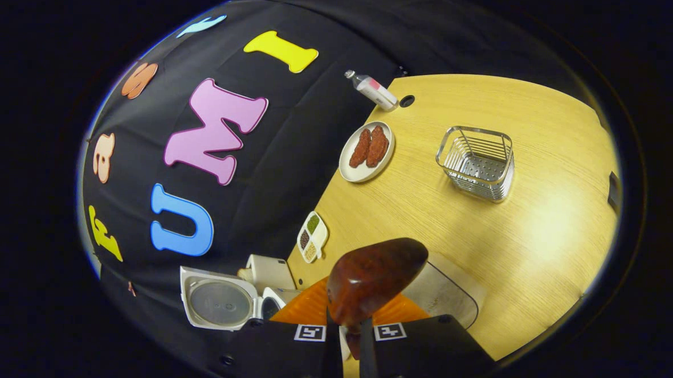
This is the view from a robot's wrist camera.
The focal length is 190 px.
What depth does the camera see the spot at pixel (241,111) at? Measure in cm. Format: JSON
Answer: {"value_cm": 51.6}
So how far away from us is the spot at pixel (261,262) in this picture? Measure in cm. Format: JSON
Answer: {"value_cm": 55.5}
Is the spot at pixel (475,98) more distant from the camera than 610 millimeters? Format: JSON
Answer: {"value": false}
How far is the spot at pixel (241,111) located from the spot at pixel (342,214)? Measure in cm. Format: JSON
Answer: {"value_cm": 51.8}
